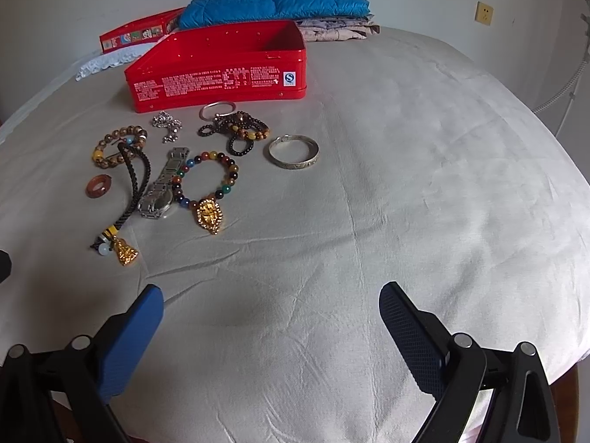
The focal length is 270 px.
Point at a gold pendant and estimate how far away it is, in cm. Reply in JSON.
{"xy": [209, 215], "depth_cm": 20.9}
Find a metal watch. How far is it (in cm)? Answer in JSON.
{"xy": [158, 197], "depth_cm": 21.8}
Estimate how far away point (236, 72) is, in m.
0.305
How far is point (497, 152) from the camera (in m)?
0.262
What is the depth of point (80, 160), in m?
0.280
